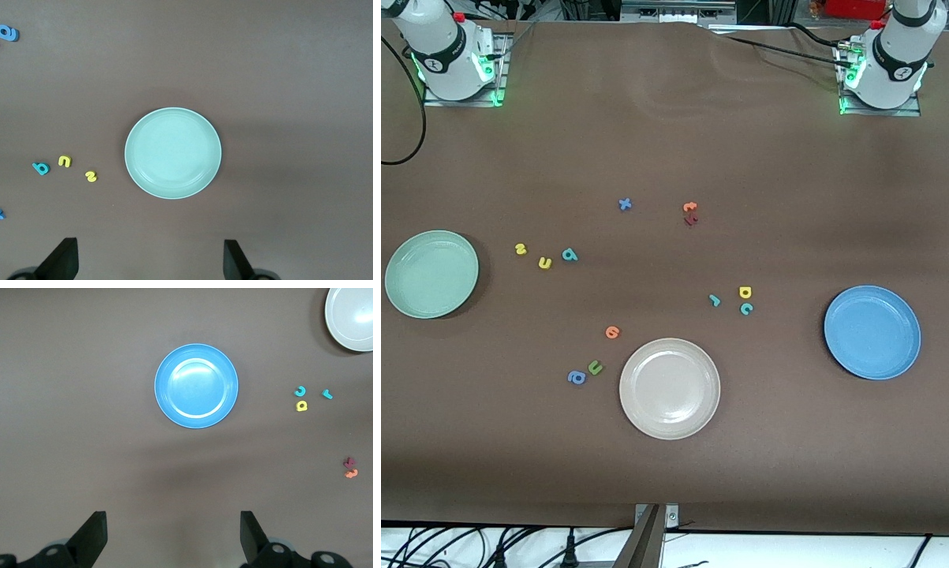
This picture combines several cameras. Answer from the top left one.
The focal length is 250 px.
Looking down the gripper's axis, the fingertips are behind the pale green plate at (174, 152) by 37.0 centimeters.
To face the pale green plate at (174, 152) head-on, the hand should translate 2.4 centimeters to the right and 2.3 centimeters up.
